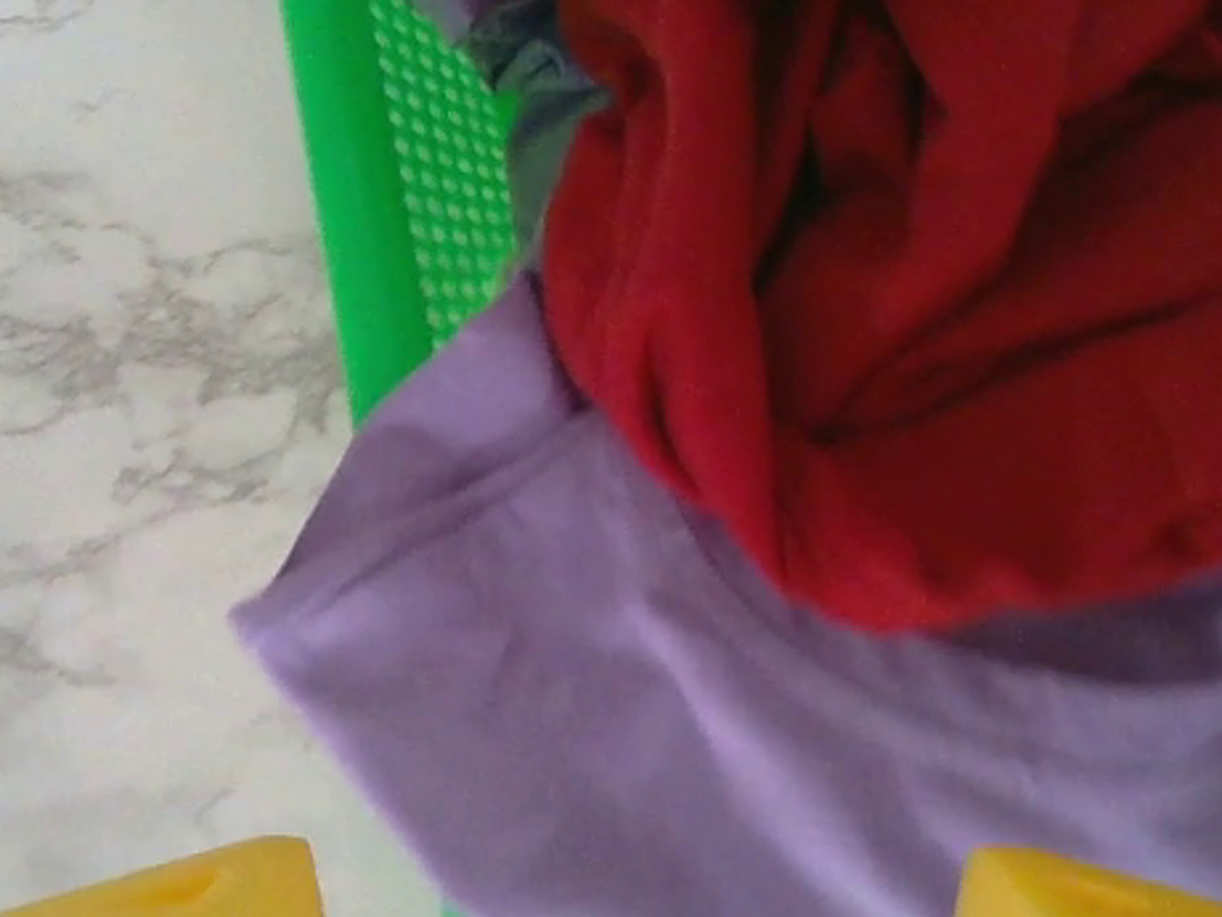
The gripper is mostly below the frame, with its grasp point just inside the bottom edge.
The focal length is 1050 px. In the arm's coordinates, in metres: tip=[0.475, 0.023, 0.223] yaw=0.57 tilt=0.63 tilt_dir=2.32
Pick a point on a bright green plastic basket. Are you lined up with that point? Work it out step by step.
Bright green plastic basket: at (406, 125)
Where the gripper would land if lowered vertically: (718, 783)
Error right in the image ≈ -0.072 m
Error up in the image ≈ 0.149 m
Image right, in the arm's axes = (cos(yaw), sin(yaw)) = (cos(0.57), sin(0.57)) = (0.842, 0.540)
Image up, in the arm's axes = (-sin(yaw), cos(yaw)) = (-0.540, 0.842)
Move = error right × image right + error up × image up = -0.072 × (0.842, 0.540) + 0.149 × (-0.540, 0.842) = (-0.141, 0.087) m
Goal = tip + move = (0.475, 0.023) + (-0.141, 0.087) = (0.334, 0.110) m
Length of the move = √((-0.141)² + 0.087²) = 0.166 m
Lined up (within 0.02 m)? 0.166 ≥ 0.02, so no
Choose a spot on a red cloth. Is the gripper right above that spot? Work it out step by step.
Red cloth: at (1013, 231)
Where the gripper would land if lowered vertically: (718, 783)
Error right in the image ≈ 0.052 m
Error up in the image ≈ 0.091 m
Image right, in the arm's axes = (cos(yaw), sin(yaw)) = (cos(0.57), sin(0.57)) = (0.842, 0.540)
Image up, in the arm's axes = (-sin(yaw), cos(yaw)) = (-0.540, 0.842)
Move = error right × image right + error up × image up = 0.052 × (0.842, 0.540) + 0.091 × (-0.540, 0.842) = (-0.005, 0.105) m
Goal = tip + move = (0.475, 0.023) + (-0.005, 0.105) = (0.470, 0.128) m
Length of the move = √((-0.005)² + 0.105²) = 0.105 m
Lined up (within 0.02 m)? 0.105 ≥ 0.02, so no
